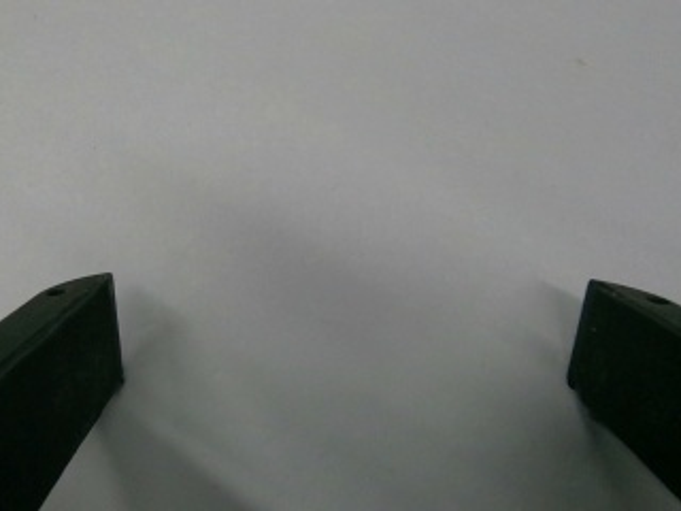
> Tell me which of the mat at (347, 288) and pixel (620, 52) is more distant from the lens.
pixel (620, 52)
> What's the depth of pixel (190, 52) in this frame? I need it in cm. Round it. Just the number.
14
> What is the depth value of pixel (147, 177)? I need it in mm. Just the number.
114
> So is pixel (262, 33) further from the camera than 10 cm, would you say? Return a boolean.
true
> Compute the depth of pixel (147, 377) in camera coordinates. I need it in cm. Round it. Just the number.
9
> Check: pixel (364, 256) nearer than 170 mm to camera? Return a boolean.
true
